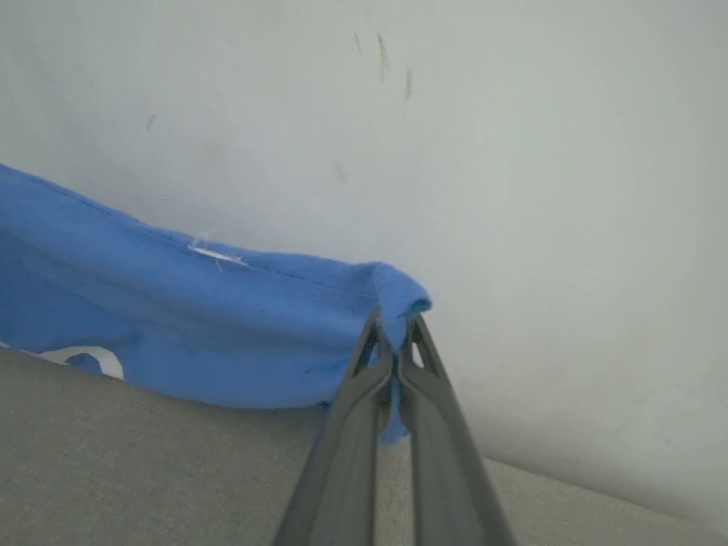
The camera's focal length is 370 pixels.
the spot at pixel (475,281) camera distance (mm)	299
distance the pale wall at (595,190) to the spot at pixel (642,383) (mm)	178
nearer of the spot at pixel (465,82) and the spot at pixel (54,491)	spot at pixel (54,491)
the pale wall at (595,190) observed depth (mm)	238
